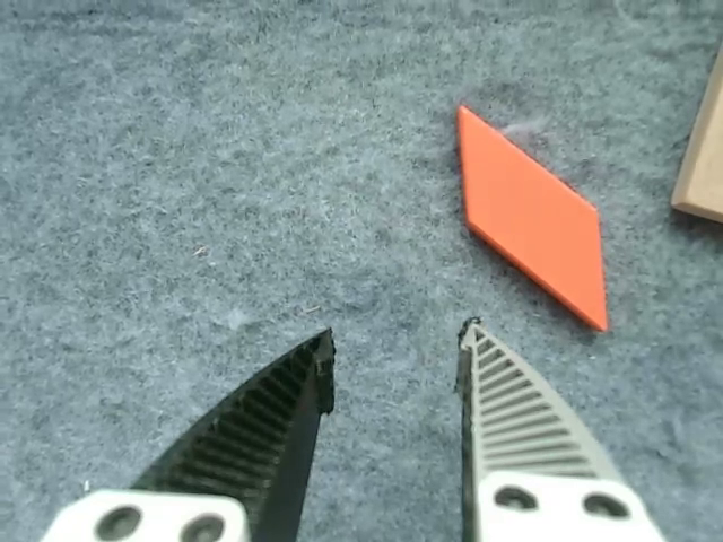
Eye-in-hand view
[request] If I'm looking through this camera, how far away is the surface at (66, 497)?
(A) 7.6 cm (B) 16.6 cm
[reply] B
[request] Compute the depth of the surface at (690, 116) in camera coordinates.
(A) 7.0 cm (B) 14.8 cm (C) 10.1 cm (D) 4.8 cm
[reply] B
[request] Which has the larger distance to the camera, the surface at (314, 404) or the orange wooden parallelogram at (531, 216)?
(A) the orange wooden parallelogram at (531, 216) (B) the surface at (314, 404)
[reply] A
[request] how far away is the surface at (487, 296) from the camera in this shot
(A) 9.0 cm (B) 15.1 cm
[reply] B
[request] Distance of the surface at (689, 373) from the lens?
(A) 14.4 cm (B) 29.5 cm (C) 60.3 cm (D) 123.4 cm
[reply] A
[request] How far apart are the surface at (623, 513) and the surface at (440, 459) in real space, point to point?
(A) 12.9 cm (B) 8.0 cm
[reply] B
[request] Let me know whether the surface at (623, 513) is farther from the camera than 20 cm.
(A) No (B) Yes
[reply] A
